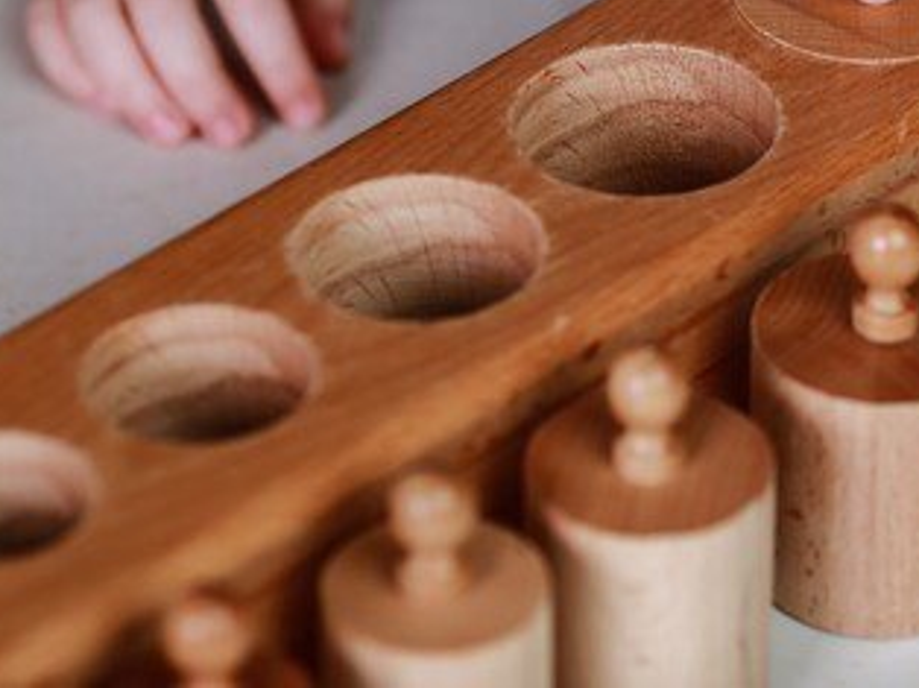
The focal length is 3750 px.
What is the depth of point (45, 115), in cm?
78.9
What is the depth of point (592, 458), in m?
0.61
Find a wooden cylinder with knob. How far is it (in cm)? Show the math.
Location: (888, 431)
Edges: (879, 209), (894, 636)
Size in pixels = sqrt((894 - 879)^2 + (636 - 209)^2) = 427 px
Real size ≈ 7.3 cm
Distance = focal length * real size / size in pixels = 3750 * 7.3 / 427 = 64.1 cm
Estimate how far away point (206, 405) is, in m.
0.65
